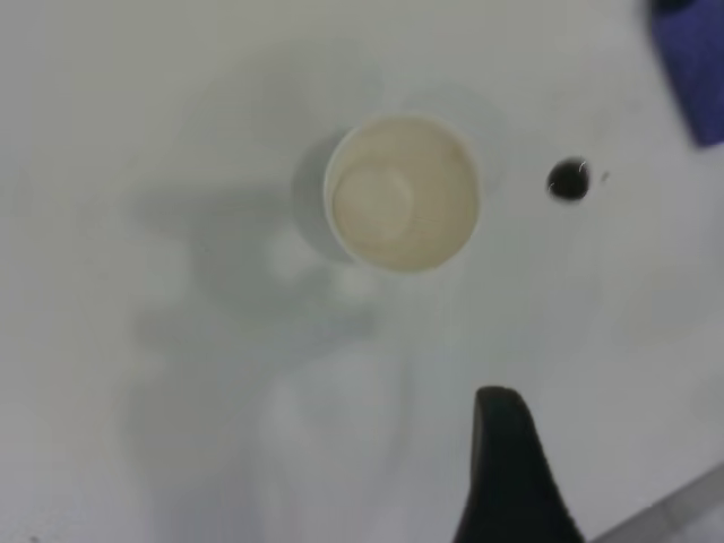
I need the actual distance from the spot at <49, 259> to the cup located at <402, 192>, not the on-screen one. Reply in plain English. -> distance from the spot at <49, 259> to the cup located at <402, 192> is roughly 24.5cm
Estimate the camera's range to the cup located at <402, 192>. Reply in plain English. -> From the viewpoint of this photo, the cup located at <402, 192> is 47.7cm away.
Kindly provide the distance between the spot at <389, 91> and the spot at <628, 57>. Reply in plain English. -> The spot at <389, 91> and the spot at <628, 57> are 18.4cm apart.
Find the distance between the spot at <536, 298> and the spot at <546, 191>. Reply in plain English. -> Measured point to point, the spot at <536, 298> and the spot at <546, 191> are 8.1cm apart.
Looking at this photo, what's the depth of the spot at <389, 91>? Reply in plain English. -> Relative to the camera, the spot at <389, 91> sits at a depth of 50.0cm.
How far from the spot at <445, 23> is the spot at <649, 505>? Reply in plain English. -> The 3D distance between the spot at <649, 505> and the spot at <445, 23> comes to 40.7cm.
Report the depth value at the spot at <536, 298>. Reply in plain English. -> Relative to the camera, the spot at <536, 298> sits at a depth of 53.2cm.
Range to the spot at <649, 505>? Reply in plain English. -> The distance from the camera to the spot at <649, 505> comes out to 56.0cm.
